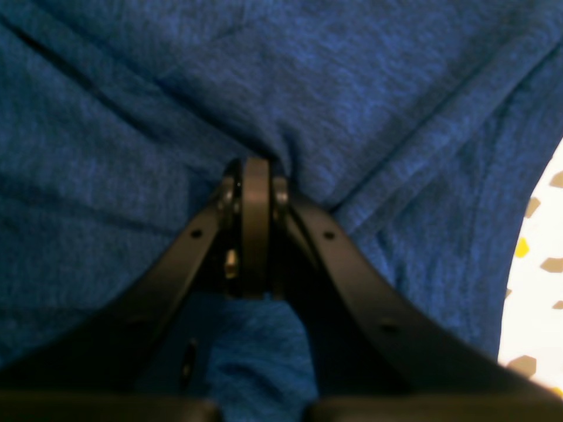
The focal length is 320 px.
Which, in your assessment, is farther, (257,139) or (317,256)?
(257,139)

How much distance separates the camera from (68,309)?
4.50 inches

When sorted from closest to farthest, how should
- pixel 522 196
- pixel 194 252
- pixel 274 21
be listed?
pixel 194 252 < pixel 274 21 < pixel 522 196

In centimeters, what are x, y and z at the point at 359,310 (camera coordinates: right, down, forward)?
(1.5, 1.9, 6.2)

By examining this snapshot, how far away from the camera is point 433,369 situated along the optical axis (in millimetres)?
50

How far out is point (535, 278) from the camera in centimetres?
13.7

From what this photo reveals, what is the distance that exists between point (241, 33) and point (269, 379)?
0.130 meters

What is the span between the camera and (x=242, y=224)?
0.089m

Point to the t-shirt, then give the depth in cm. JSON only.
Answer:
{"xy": [60, 117], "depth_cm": 9.9}

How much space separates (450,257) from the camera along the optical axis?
12.5 centimetres

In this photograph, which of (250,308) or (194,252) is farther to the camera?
(250,308)

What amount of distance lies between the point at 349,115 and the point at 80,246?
0.104m

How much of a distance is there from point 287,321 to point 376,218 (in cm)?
5.1

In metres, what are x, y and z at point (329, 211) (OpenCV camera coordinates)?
(0.017, 0.000, 0.116)

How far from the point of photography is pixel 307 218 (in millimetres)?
89

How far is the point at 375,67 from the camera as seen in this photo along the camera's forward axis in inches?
4.10

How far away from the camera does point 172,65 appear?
9.8cm

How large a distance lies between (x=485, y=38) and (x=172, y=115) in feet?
0.343
